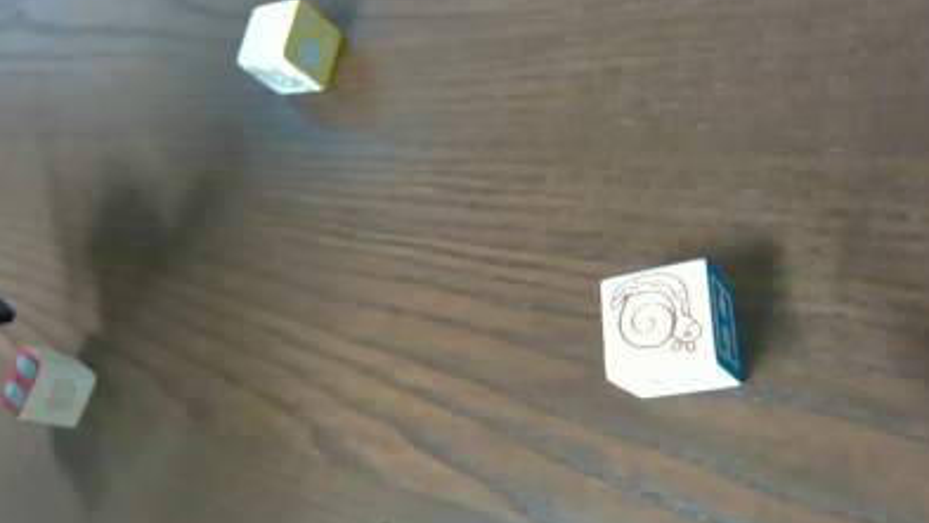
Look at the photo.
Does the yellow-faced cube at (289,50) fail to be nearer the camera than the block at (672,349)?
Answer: Yes.
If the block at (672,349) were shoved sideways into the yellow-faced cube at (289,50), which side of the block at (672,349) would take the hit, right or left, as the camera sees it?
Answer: Left.
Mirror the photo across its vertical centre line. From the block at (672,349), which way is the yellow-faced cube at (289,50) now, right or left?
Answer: Right.
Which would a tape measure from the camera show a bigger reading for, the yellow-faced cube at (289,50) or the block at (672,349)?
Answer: The yellow-faced cube.
